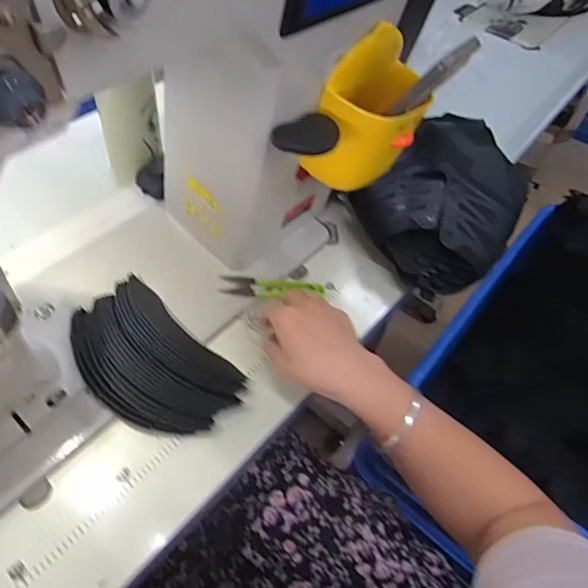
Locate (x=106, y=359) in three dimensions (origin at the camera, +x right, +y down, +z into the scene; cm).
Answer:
(-17.4, 6.1, 43.5)

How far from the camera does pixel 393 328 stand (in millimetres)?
1350

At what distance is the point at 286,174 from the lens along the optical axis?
480 mm

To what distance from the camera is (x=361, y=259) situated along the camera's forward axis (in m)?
0.596

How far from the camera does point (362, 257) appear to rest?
1.963 ft

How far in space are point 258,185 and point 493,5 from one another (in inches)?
40.60

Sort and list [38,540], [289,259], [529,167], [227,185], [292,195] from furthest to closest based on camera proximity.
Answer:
[529,167] > [289,259] > [292,195] > [227,185] > [38,540]

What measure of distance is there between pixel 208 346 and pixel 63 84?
1.050 ft

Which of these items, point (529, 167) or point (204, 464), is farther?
point (529, 167)

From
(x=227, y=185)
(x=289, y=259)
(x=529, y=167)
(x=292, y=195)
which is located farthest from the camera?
(x=529, y=167)

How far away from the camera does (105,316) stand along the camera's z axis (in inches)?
18.00

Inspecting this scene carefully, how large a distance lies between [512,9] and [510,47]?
127mm

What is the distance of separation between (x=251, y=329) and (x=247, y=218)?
0.121 metres

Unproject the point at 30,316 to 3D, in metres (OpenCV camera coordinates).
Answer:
(-0.266, 0.022, 0.467)

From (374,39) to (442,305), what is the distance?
1.143m

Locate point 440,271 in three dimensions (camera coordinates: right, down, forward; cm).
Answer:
(16.6, -2.5, 55.4)

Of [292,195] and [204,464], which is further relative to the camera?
[292,195]

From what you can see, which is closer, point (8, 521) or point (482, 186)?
point (8, 521)

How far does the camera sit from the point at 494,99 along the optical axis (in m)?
1.047

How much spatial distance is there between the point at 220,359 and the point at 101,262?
6.85 inches

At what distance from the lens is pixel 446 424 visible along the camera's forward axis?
0.407 metres

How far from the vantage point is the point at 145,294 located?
19.78 inches

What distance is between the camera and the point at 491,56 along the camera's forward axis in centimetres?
107.8
